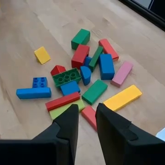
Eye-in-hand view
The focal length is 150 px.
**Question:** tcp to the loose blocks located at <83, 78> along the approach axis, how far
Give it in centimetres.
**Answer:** Still 23.7 cm.

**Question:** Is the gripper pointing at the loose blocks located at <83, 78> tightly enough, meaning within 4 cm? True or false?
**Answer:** False

